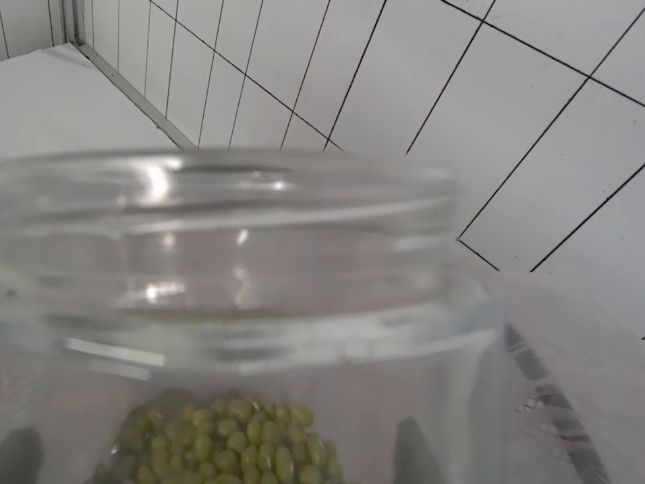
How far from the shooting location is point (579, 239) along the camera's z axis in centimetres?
39.9

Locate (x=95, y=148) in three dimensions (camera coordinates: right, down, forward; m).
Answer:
(-0.309, -0.119, 0.558)

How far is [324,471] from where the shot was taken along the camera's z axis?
2.57 inches

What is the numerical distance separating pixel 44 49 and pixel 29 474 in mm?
765

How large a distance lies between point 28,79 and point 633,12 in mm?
693

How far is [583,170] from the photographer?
376 mm

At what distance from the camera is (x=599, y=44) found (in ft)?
1.109

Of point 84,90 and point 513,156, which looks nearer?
point 513,156

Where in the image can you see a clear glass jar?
(216, 296)

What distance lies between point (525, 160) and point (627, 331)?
0.456 feet

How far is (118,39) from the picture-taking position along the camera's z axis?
646 millimetres

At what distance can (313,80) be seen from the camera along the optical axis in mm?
474

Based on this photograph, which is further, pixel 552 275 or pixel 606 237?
pixel 552 275

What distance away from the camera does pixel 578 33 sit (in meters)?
0.341

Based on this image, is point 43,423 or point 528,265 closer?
point 43,423

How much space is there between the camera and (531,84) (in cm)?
37.0

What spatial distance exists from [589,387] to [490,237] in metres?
0.252

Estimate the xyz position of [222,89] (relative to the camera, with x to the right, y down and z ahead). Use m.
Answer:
(-0.131, -0.183, 0.560)
